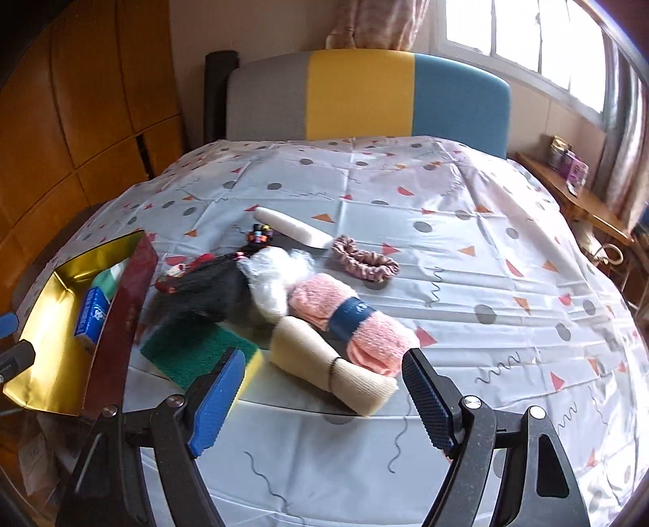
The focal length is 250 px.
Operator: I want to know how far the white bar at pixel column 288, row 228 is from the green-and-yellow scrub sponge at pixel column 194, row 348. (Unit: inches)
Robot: My estimate is 6.6 in.
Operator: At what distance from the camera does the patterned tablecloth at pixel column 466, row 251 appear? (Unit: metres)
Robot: Looks like 0.314 m.
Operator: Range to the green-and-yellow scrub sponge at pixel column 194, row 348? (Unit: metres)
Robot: About 0.188 m from the camera.
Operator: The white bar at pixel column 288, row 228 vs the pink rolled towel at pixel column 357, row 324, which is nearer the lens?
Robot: The closer one is the pink rolled towel.
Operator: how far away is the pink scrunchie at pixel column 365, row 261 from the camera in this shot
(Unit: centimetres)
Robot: It's about 29.1 cm away.
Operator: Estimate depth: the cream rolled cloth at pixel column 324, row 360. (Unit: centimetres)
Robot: 17.8 cm from the camera.
